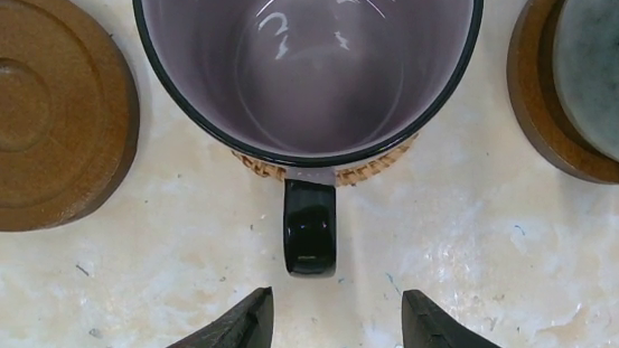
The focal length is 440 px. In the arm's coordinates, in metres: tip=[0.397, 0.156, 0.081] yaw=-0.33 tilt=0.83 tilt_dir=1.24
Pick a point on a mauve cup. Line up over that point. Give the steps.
Mauve cup: pixel (312, 68)
Spot straight below the gripper: (338, 275)
Gap right in the image ≈ -0.012 m
Gap up in the image ≈ 0.094 m
Image right, in the arm's axes = (cos(yaw), sin(yaw)) = (cos(-0.33), sin(-0.33)) = (0.946, -0.324)
Image up, in the arm's axes = (-sin(yaw), cos(yaw)) = (0.324, 0.946)
Move = gap right × image right + gap up × image up = -0.012 × (0.946, -0.324) + 0.094 × (0.324, 0.946) = (0.019, 0.093) m
Goal = tip + move = (0.397, 0.156) + (0.019, 0.093) = (0.416, 0.249) m
Distance to move = √(0.019² + 0.093²) = 0.095 m
Lined up to begin with (within 0.02 m)? 0.095 ≥ 0.02, so no
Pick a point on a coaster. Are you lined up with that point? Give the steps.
Coaster: pixel (64, 95)
Spot straight below the gripper: (338, 275)
Gap right in the image ≈ -0.120 m
Gap up in the image ≈ 0.079 m
Image right, in the arm's axes = (cos(yaw), sin(yaw)) = (cos(-0.33), sin(-0.33)) = (0.946, -0.324)
Image up, in the arm's axes = (-sin(yaw), cos(yaw)) = (0.324, 0.946)
Move = gap right × image right + gap up × image up = -0.120 × (0.946, -0.324) + 0.079 × (0.324, 0.946) = (-0.088, 0.114) m
Goal = tip + move = (0.397, 0.156) + (-0.088, 0.114) = (0.309, 0.270) m
Distance to move = √((-0.088)² + 0.114²) = 0.144 m
Lined up (within 0.02 m)? 0.144 ≥ 0.02, so no
